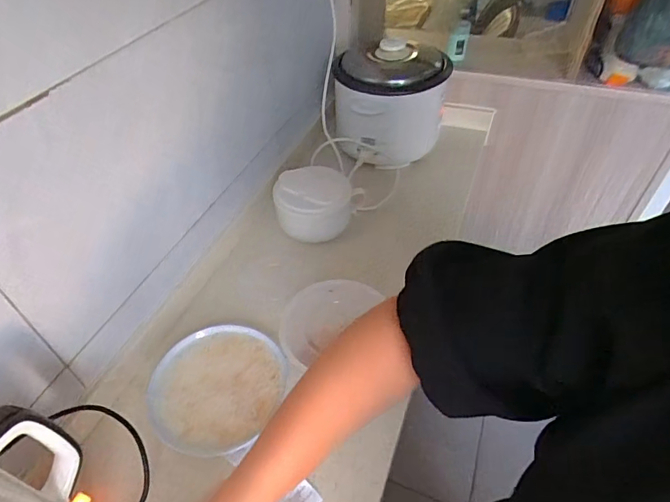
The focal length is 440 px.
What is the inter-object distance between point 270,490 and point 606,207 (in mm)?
1132

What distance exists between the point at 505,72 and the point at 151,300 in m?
0.917

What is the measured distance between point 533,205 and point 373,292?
0.714 m

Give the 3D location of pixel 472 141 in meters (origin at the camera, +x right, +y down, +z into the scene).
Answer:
(0.347, -0.280, 1.157)

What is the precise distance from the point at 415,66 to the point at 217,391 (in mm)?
734

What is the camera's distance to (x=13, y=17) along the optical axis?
0.403 meters

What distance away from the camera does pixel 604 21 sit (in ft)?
3.121

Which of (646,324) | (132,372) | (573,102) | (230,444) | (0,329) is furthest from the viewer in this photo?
(573,102)

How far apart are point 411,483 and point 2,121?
1313 mm

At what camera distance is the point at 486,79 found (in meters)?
1.053

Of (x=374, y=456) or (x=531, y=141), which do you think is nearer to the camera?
(x=374, y=456)

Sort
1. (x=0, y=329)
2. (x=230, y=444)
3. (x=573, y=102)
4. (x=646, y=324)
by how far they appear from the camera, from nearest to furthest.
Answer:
(x=646, y=324), (x=0, y=329), (x=230, y=444), (x=573, y=102)

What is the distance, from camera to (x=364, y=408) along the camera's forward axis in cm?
34.3

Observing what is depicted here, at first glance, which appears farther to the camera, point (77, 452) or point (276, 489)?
point (77, 452)

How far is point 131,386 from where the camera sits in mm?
639

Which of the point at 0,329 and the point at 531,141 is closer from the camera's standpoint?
the point at 0,329

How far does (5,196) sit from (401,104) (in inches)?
27.32

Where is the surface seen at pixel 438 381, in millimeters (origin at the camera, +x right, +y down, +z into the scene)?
(71, 91, 314)

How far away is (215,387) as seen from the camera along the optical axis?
627mm

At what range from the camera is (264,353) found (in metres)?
0.653

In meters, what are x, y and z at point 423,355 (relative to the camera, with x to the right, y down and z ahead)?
(0.062, 0.074, 0.318)

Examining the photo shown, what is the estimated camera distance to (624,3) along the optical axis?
3.044 ft

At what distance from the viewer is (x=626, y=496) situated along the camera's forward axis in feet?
0.727
